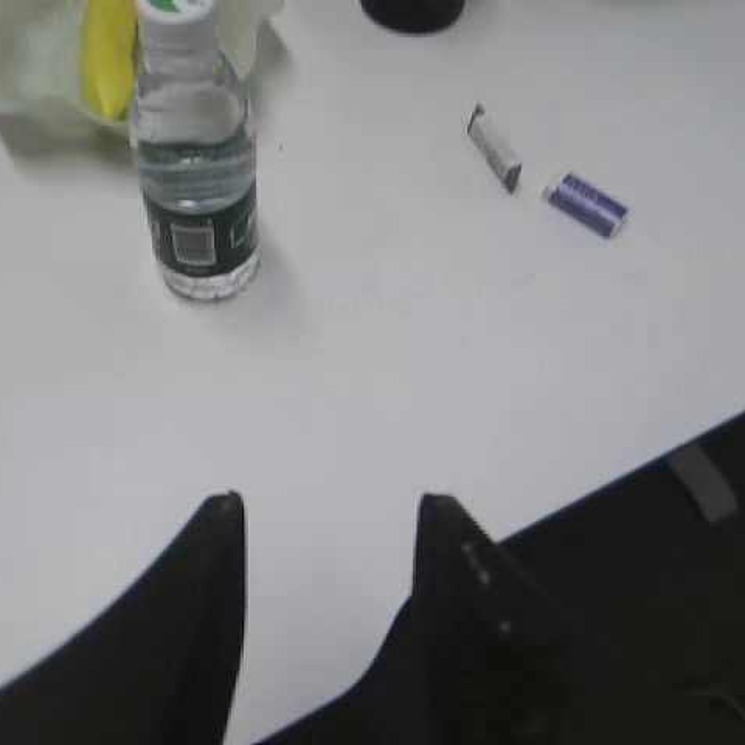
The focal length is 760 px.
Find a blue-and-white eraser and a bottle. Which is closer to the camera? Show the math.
Blue-and-white eraser: at (568, 193), depth ~ 47.5 cm
Bottle: at (193, 135), depth ~ 33.0 cm
Comparison: 33.0 < 47.5
Closer to the camera: bottle
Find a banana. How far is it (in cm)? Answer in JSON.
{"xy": [110, 34], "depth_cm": 48.6}
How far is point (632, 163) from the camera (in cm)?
50.6
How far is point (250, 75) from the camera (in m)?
0.532
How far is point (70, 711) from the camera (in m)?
0.065
